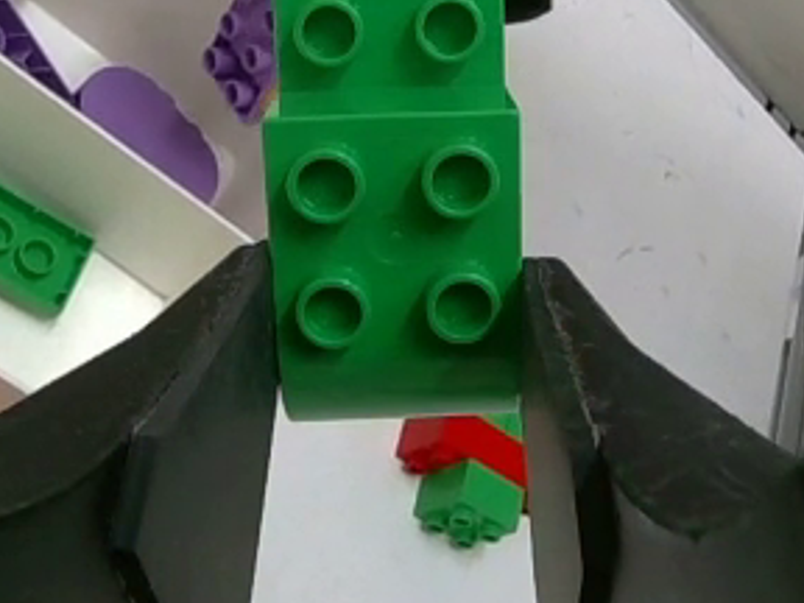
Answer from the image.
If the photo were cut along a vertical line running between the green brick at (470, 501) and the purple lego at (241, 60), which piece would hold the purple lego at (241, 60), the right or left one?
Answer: Left.
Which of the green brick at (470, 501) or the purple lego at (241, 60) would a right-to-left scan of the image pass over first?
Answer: The green brick.
